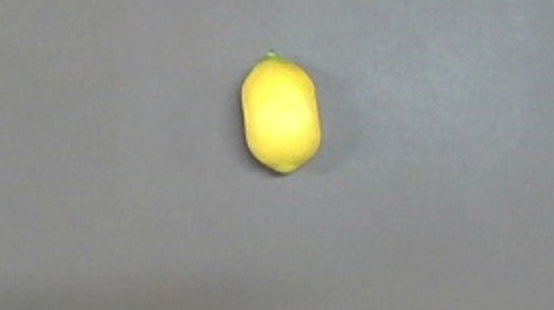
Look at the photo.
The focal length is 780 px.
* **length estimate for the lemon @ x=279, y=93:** 9.0 centimeters
